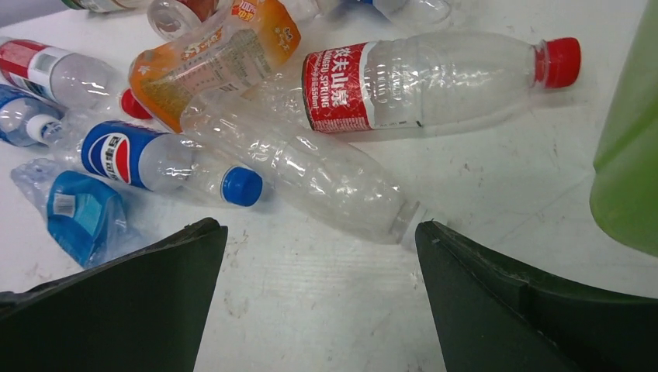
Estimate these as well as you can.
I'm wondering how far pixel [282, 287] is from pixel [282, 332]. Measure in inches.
1.3 inches
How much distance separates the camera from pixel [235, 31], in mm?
266 millimetres
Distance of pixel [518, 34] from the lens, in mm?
271 millimetres
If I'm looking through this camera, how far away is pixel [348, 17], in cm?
32.7 centimetres
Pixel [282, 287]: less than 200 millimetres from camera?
No
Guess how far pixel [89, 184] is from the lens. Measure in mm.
313 millimetres
